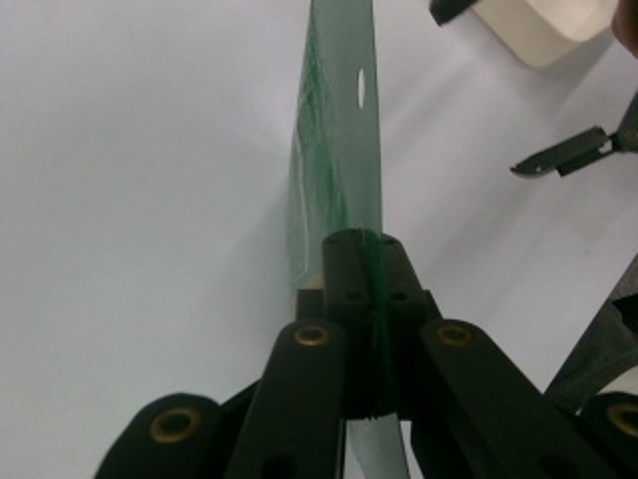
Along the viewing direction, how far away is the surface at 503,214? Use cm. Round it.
35 cm
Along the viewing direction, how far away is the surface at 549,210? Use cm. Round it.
36 cm
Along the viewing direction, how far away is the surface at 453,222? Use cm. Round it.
33 cm
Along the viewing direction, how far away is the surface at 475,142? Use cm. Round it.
35 cm
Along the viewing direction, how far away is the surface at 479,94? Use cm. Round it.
36 cm
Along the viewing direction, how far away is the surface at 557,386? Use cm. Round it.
47 cm
